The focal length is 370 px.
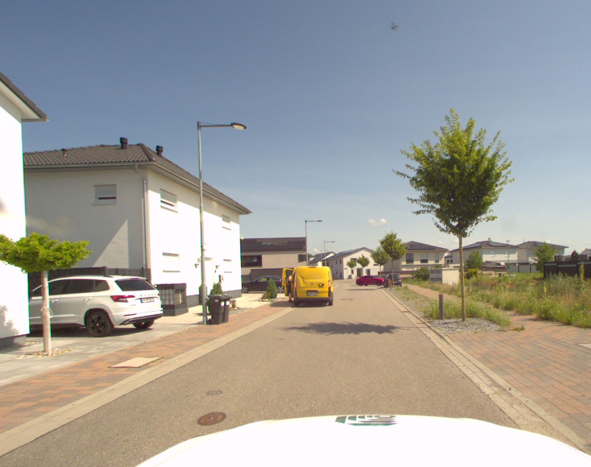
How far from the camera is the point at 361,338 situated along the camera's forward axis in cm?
869

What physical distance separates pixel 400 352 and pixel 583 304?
22.1ft

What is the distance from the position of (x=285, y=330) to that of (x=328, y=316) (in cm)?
372

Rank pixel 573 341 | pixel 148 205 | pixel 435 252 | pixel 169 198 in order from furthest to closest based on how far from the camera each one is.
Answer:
pixel 435 252 → pixel 169 198 → pixel 148 205 → pixel 573 341

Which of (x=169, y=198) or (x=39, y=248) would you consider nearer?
(x=39, y=248)

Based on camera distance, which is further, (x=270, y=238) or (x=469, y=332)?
(x=270, y=238)

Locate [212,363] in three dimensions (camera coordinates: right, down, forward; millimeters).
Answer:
(-1442, 2323, 6814)

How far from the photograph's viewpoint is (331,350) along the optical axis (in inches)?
291

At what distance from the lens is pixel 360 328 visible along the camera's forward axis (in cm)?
1036

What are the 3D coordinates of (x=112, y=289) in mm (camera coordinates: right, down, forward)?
(-4633, 1500, 10549)

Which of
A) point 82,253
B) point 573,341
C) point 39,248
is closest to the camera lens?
point 573,341

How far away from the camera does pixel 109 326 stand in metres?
10.3

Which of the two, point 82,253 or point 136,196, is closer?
point 82,253

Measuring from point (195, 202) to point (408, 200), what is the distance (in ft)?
41.3

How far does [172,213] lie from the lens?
58.1 feet

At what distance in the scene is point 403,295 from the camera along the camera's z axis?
2469 cm

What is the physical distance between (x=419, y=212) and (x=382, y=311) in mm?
6056

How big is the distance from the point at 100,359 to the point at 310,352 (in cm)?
389

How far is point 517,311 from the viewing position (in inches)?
453

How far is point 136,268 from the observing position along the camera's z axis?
51.7ft

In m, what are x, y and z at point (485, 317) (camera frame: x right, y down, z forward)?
(5.90, 2.52, 10.42)

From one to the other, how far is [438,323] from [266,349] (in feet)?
17.4

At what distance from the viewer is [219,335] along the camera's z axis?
988 cm
